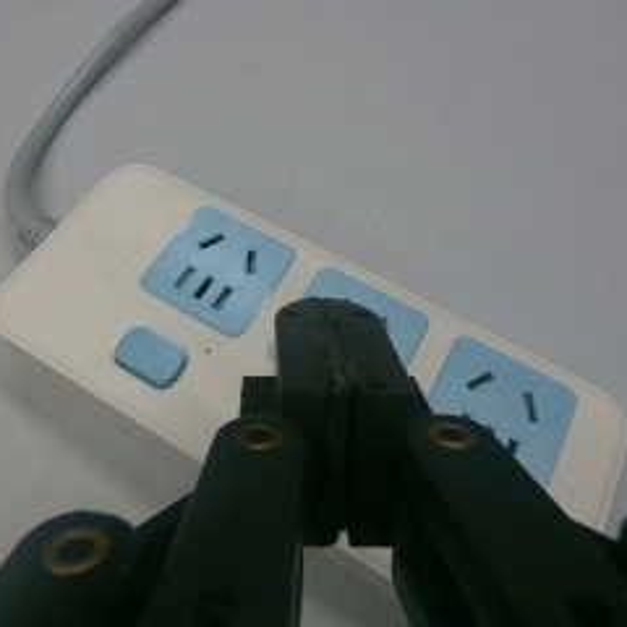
longest dimension the blue button seen at column 147, row 353
1.9 centimetres.
I'm curious how wide the blue button seen at column 147, row 353 is.
1.2 centimetres.
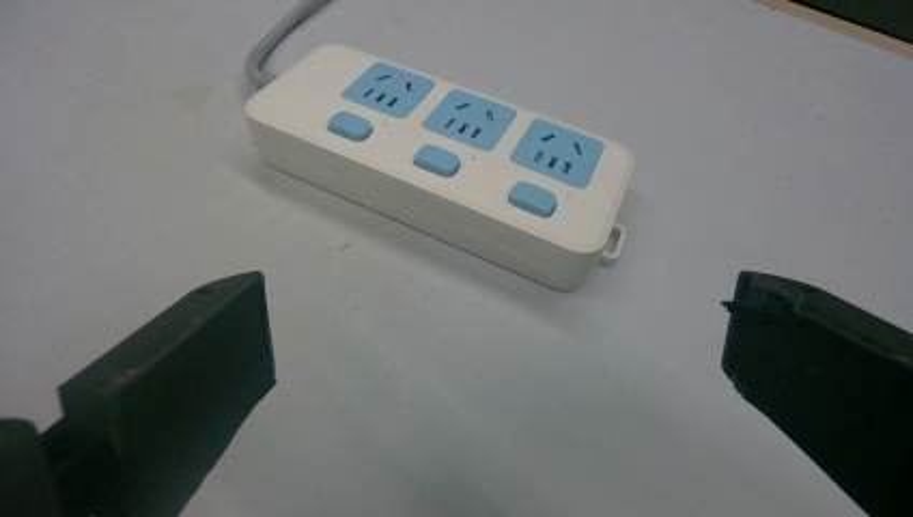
longest dimension the power strip
17.7 centimetres.
